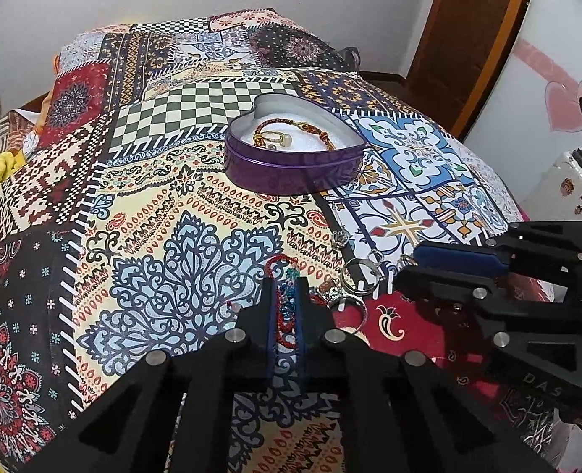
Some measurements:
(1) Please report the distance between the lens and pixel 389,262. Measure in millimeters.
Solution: Roughly 146 millimeters from the viewpoint.
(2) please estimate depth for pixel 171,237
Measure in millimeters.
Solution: I'd estimate 146 millimeters.
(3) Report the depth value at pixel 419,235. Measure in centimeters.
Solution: The camera is 16.2 centimeters from pixel 419,235.
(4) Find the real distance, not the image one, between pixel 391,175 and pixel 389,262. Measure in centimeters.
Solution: The distance is about 9.8 centimeters.
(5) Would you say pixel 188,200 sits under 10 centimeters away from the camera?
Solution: no
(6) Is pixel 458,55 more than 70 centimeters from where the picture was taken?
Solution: yes
